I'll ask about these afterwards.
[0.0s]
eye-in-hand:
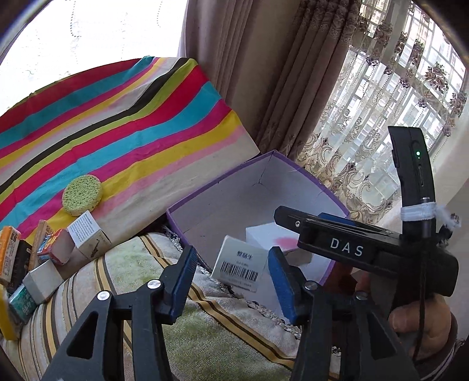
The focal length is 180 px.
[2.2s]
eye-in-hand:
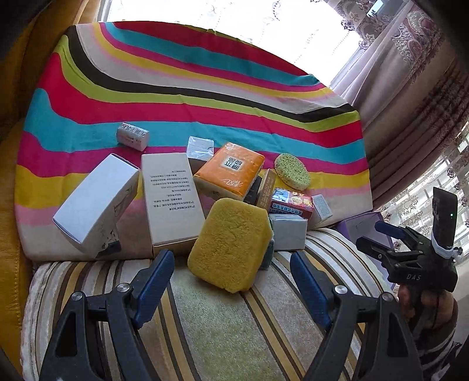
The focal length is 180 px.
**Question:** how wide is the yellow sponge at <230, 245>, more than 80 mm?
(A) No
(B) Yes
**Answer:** A

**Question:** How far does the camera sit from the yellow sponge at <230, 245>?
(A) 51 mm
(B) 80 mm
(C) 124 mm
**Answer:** C

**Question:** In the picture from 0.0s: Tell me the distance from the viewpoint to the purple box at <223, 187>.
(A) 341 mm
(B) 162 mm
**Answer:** A

